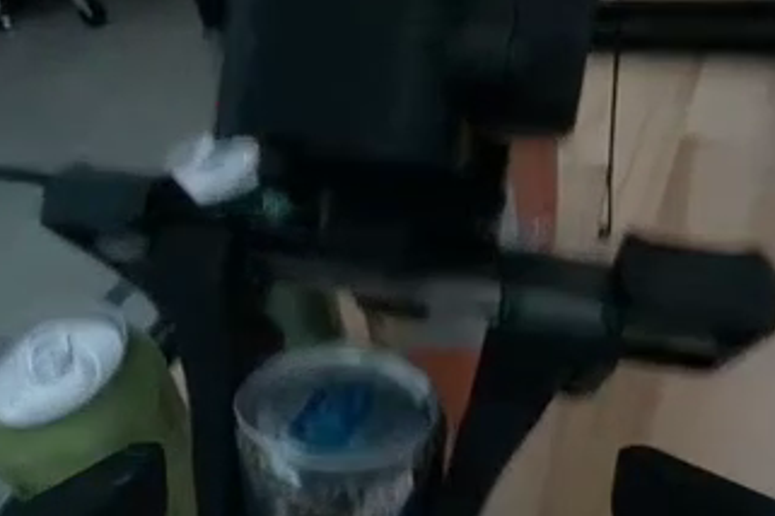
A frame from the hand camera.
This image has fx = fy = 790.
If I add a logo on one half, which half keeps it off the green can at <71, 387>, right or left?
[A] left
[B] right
[B]
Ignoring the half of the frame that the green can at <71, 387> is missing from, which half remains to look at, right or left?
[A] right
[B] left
[B]
